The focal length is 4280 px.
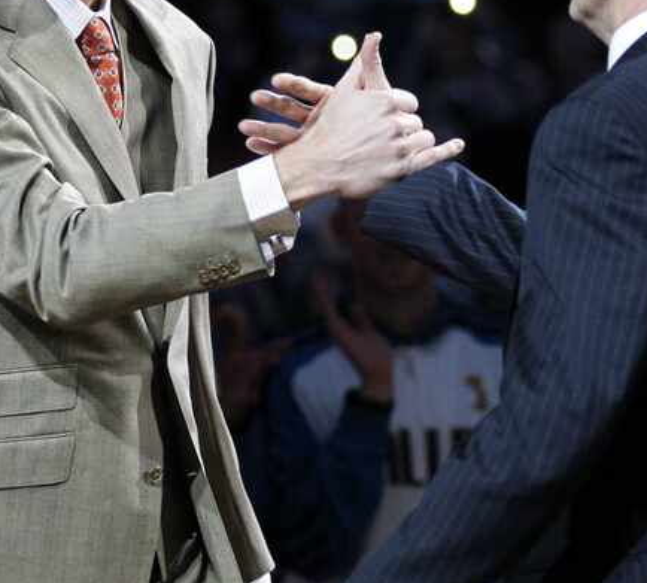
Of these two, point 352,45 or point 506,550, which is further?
point 352,45

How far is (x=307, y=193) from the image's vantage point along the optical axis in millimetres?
5683

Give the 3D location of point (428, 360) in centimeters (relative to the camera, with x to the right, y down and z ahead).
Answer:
(25, 16, 1016)

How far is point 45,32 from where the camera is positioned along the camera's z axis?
6113 millimetres

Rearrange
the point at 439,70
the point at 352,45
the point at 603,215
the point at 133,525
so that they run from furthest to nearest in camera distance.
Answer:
1. the point at 439,70
2. the point at 352,45
3. the point at 133,525
4. the point at 603,215

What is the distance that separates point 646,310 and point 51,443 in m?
1.21

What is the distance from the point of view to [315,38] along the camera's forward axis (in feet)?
53.0

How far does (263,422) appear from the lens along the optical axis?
986 centimetres

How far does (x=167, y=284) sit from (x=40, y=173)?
0.25 meters

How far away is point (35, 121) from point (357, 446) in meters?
3.90

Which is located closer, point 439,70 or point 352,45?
point 352,45

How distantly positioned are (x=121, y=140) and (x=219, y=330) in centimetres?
422

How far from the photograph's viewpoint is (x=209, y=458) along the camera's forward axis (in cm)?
630

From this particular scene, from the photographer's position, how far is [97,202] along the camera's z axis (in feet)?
19.8

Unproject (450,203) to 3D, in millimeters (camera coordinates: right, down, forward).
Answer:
(176, -122, 5920)

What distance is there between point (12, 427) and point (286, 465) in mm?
3900

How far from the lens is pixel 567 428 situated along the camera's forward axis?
4.93m

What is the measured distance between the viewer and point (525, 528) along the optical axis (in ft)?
16.4

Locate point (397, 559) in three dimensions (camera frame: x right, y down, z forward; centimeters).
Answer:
(9, 32, 507)

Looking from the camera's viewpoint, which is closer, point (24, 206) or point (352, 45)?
point (24, 206)

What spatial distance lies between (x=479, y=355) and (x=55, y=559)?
4.41 m

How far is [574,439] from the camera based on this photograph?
16.1ft

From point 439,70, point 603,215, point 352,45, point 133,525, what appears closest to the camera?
point 603,215
